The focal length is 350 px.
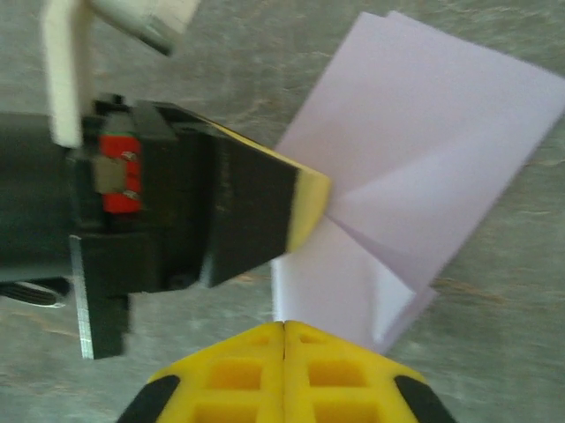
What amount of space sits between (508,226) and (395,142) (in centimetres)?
5.9

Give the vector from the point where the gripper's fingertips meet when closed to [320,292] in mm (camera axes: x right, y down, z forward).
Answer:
(16, 4, 70)

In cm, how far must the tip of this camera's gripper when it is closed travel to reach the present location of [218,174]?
5.7

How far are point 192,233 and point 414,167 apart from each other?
0.10 meters

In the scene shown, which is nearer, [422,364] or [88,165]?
[88,165]

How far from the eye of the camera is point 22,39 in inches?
11.75

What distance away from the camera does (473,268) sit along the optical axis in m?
0.14

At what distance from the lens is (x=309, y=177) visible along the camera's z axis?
0.14m

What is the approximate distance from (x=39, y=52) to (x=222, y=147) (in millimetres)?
277

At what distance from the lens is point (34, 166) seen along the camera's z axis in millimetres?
97

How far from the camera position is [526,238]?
0.447 ft

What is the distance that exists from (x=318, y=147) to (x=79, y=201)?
11.8 centimetres

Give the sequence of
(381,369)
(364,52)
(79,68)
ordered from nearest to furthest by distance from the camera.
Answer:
(381,369), (79,68), (364,52)

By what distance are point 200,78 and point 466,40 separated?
14.8cm

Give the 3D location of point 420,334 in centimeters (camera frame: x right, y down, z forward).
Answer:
(5.7, 5.3, 14.5)

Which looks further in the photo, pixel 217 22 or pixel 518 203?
pixel 217 22

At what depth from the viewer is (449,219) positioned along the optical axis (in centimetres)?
14.8

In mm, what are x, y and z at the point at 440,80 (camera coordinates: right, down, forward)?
(72, -59, 159)

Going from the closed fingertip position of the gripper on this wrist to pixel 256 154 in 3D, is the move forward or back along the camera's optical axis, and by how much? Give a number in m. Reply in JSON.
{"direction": "forward", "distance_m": 0.026}

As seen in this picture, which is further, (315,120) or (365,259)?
(315,120)

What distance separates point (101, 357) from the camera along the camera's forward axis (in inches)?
3.87

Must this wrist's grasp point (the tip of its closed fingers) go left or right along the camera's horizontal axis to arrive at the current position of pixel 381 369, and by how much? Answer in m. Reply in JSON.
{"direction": "right", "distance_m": 0.018}

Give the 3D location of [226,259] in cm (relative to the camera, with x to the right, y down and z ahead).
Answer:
(-2.2, 1.9, 13.0)

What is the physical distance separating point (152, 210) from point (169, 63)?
171 millimetres

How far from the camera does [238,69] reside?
0.20 meters

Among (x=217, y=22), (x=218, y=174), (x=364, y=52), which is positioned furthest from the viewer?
(x=217, y=22)

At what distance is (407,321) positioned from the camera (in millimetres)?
148
